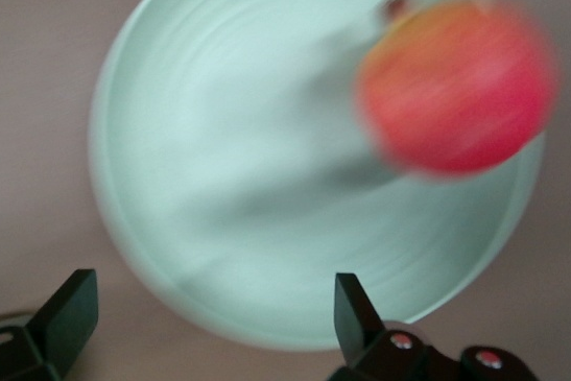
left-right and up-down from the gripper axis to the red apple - right: 9.2 centimeters; up: 7.9 centimeters
